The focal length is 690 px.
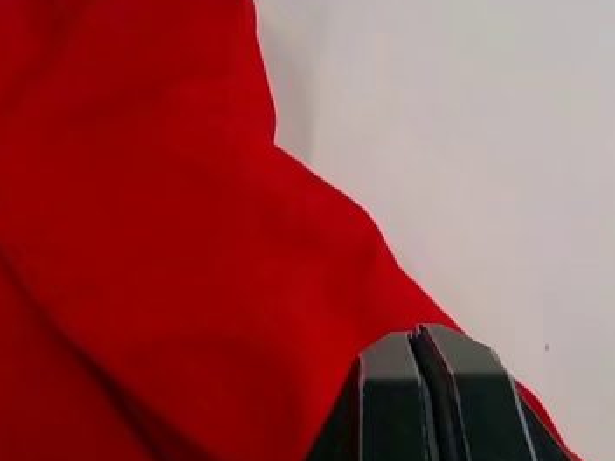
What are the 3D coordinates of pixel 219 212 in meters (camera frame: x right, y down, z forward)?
(-0.021, -0.004, 0.173)

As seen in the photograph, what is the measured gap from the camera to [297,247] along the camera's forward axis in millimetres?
168

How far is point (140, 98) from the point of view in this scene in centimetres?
19.6

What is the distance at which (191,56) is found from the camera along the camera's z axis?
0.685ft

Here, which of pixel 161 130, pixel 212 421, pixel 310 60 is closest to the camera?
pixel 212 421

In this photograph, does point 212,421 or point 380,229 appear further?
point 380,229

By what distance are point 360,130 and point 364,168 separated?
0.017 meters

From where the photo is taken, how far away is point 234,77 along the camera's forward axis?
0.207 metres

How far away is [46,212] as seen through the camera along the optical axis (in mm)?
175

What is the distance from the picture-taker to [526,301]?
182 mm

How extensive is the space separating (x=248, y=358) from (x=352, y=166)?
0.285 ft

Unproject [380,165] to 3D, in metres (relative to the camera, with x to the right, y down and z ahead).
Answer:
(0.023, -0.020, 0.215)

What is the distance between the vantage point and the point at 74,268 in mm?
165

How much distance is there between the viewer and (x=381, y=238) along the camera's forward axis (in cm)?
18.0

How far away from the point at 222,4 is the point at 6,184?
8.9 cm

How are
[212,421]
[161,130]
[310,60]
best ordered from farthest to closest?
[310,60] > [161,130] > [212,421]

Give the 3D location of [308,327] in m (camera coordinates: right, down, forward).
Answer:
(0.000, 0.022, 0.152)

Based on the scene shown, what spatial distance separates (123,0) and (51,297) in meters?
0.105

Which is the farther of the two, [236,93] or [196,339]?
[236,93]

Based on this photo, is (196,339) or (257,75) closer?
(196,339)

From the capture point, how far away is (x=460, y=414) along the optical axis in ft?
0.218

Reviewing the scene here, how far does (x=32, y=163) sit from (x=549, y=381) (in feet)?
0.469

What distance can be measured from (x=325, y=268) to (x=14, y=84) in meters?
0.106
